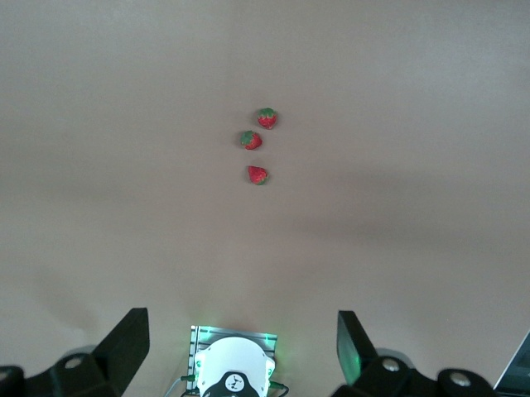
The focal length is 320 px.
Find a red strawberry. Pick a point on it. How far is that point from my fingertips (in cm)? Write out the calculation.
Where the fingertips would meet: at (246, 316), depth ≈ 16.4 cm
Red strawberry: at (251, 140), depth ≈ 55.2 cm
Ahead = object depth − fingertip depth = 55.2 − 16.4 = 38.8 cm
Right of the fingertips ≈ -1.6 cm
Down from the fingertips ≈ -16.2 cm
Distance = √(ahead² + right² + down²) = √(38.8² + (-1.6)² + (-16.2)²) = 42.1 cm
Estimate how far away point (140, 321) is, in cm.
14.0
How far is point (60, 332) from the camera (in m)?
0.72
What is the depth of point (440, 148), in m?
0.58
